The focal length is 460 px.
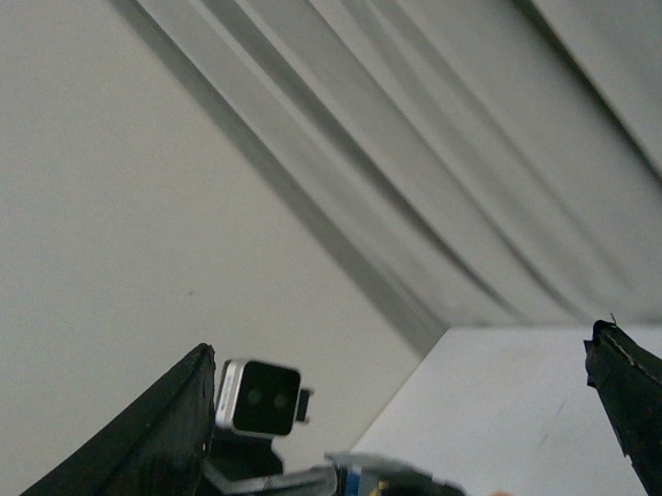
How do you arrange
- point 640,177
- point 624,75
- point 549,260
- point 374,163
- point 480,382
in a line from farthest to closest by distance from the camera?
point 480,382 → point 374,163 → point 549,260 → point 640,177 → point 624,75

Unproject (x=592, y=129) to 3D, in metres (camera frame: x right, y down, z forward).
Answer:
(0.237, -0.108, 0.404)

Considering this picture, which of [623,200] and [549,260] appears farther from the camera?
[549,260]

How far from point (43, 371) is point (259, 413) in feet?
2.11

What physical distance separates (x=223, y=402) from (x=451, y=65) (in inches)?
14.47

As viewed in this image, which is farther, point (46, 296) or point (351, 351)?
point (351, 351)

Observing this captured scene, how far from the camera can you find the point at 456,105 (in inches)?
19.48

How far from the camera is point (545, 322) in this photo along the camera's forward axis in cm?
70.1

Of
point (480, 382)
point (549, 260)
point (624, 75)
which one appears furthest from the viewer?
point (480, 382)

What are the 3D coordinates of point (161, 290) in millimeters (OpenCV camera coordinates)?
(-296, 75, 812)

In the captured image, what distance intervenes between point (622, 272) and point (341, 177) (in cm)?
43.1

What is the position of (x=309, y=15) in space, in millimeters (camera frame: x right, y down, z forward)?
(-26, -276, 539)

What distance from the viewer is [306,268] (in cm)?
89.5

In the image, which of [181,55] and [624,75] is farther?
[181,55]

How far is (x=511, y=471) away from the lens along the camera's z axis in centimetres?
55.2

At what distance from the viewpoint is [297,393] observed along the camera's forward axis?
0.929 feet

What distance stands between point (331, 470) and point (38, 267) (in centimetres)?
75.4

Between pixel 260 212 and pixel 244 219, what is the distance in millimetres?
34

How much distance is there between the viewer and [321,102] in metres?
0.64

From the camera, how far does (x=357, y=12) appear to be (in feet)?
1.61

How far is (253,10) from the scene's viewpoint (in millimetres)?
596

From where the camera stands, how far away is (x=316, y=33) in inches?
21.72

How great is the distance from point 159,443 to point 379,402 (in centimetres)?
87.8
